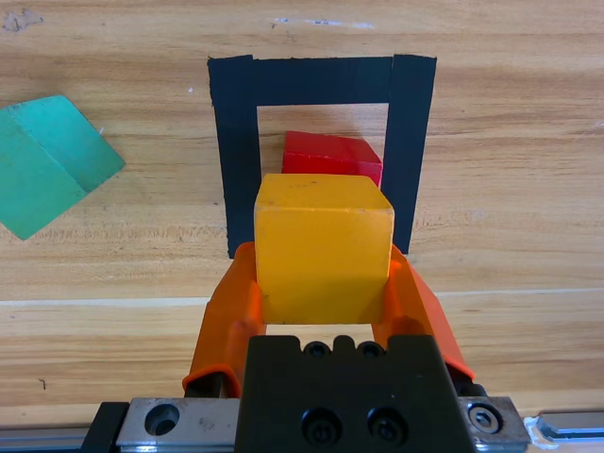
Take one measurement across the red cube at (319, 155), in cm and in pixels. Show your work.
Physical size: about 3.9 cm
Endpoints: (284, 150), (381, 164)
Apparent size = sqrt((381 - 284)^2 + (164 - 150)^2) = 98 px
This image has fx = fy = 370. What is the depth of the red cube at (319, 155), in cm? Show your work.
Distance from the camera = focal length * physical size / apparent size = 370 * 3.9 / 98 = 14.7 cm
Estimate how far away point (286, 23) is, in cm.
15.8
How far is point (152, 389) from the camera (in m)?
0.26
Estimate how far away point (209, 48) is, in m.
0.16
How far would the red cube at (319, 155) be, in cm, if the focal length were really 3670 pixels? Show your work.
Distance from the camera = focal length * physical size / apparent size = 3670 * 3.9 / 98 = 146.1 cm
